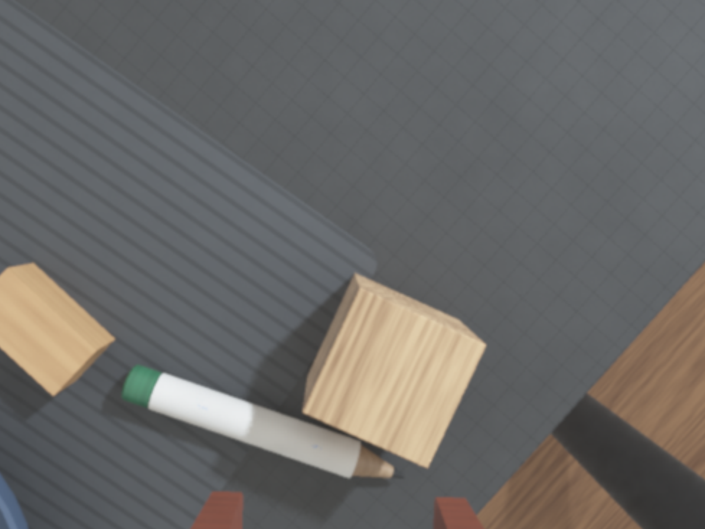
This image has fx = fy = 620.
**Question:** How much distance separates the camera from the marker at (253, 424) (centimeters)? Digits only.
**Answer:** 28.6

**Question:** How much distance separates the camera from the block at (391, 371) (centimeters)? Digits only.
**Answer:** 24.7

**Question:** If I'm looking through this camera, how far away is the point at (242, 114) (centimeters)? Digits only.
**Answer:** 29.0

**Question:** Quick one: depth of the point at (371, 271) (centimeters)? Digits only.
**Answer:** 29.8

